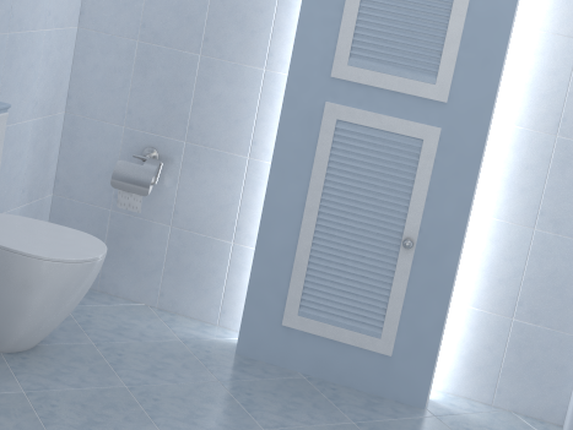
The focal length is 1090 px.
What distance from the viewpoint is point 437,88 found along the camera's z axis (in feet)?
11.6

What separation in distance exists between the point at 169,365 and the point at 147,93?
1.02 meters

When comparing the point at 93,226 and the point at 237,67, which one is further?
the point at 93,226

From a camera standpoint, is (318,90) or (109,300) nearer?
(318,90)

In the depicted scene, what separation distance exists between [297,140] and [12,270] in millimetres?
1035

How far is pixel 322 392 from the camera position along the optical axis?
3.77 m

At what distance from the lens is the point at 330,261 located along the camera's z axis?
12.4ft

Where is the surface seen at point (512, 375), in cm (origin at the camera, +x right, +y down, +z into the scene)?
(80, 56, 389)

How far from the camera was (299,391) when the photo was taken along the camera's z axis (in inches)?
148

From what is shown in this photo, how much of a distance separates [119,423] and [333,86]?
129 centimetres

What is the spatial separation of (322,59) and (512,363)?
1.27 meters

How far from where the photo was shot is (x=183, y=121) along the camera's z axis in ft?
13.3

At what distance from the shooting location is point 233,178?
13.2ft

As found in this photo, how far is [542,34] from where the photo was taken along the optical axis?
142 inches

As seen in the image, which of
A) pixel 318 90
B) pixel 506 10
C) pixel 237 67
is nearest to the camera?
pixel 506 10

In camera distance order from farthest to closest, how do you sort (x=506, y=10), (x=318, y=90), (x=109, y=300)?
(x=109, y=300) → (x=318, y=90) → (x=506, y=10)

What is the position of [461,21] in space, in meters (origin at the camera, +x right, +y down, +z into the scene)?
(0.57, -0.63, 3.48)

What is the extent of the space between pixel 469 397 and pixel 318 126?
1127 millimetres

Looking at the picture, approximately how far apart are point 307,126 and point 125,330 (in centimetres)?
100

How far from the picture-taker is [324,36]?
11.9ft

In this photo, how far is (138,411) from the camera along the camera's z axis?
133 inches

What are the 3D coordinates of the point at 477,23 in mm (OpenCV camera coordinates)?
(618, -617, 3476)

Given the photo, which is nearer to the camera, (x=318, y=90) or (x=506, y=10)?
(x=506, y=10)
